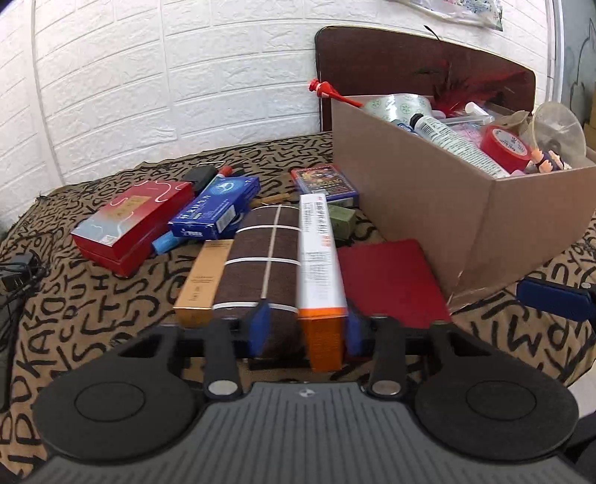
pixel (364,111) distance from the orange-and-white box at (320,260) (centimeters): 17.0
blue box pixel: (215,208)
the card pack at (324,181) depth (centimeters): 32.8
